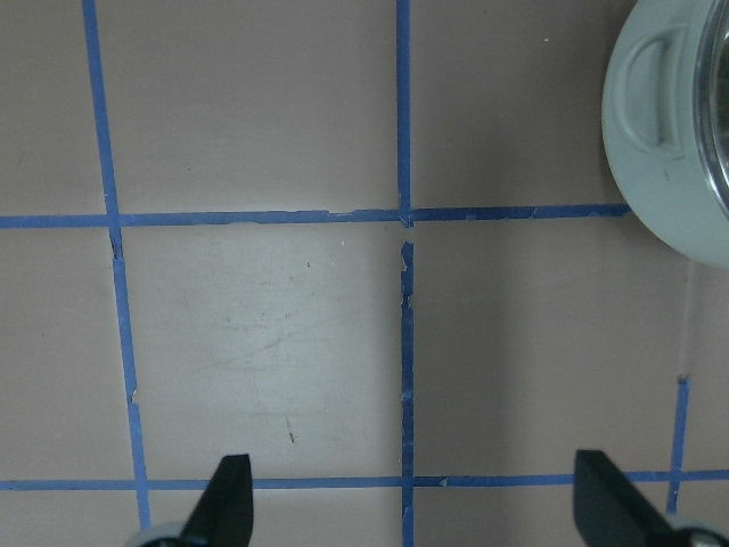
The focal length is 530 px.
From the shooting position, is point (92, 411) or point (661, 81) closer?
point (661, 81)

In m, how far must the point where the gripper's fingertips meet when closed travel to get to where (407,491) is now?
0.343

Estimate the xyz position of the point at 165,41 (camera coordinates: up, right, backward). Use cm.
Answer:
(17.8, -15.4, -40.2)

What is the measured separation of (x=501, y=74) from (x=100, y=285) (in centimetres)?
36.4

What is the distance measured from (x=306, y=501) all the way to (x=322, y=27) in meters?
0.399

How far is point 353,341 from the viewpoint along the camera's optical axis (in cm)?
44.7

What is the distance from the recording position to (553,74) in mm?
405

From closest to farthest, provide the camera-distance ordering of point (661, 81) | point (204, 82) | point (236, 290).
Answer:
point (661, 81)
point (204, 82)
point (236, 290)

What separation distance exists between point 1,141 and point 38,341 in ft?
0.542

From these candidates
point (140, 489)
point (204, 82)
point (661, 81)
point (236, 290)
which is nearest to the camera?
point (661, 81)

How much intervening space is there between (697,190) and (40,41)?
18.47 inches

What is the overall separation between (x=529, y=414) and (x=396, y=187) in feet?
0.744

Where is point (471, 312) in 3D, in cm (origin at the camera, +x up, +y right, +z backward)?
(-3.1, 8.6, -44.2)

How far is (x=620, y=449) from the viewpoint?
1.525ft

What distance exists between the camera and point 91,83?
1.337 feet

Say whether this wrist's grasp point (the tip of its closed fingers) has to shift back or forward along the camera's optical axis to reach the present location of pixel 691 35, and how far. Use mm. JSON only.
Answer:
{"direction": "forward", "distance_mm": 124}

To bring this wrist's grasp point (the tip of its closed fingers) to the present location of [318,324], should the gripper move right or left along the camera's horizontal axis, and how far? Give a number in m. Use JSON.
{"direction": "left", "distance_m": 0.054}

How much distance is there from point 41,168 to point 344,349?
28.4cm

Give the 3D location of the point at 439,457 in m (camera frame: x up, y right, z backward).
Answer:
(-0.161, 0.063, -0.467)

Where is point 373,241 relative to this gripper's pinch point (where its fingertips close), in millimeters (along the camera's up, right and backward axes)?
(86, -8, -270)

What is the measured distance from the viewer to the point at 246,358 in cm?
45.0

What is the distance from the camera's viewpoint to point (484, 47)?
1.318 feet

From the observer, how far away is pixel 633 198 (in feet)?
1.237

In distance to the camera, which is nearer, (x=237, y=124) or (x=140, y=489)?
(x=237, y=124)

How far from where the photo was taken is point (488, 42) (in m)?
0.401

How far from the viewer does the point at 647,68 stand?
303 mm

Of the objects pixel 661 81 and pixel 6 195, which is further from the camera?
pixel 6 195
